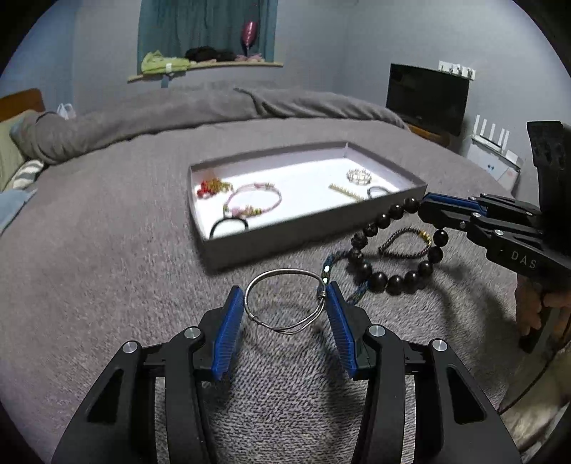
Query: In this image, which is closer: point (x=388, y=287) or point (x=407, y=111)?
(A) point (x=388, y=287)
(B) point (x=407, y=111)
Result: (A)
Query: Less than 0.06 m between the lens and point (x=239, y=377)?
(A) No
(B) Yes
Result: (A)
Query: From this vantage point, how far off is point (x=370, y=353)?
(A) 0.098 m
(B) 0.045 m
(C) 0.067 m
Result: (C)
Query: Give the depth of point (x=252, y=49) relative to the camera.
(A) 20.614 m
(B) 1.991 m
(C) 9.458 m
(D) 4.340 m
Result: (B)
Query: Looking at this photo, is point (x=259, y=95) or point (x=326, y=144) farther from where the picture was taken?
(A) point (x=326, y=144)
(B) point (x=259, y=95)
Result: (B)
Query: Point (x=259, y=95) to point (x=252, y=49), how far?
(A) 1.095 m
(B) 2.250 m
(C) 4.624 m
(D) 0.533 m
Result: (B)
Query: Based on this photo, what's the distance between point (x=370, y=353) and point (x=407, y=111)?
(A) 1.878 m
(B) 1.171 m
Result: (A)
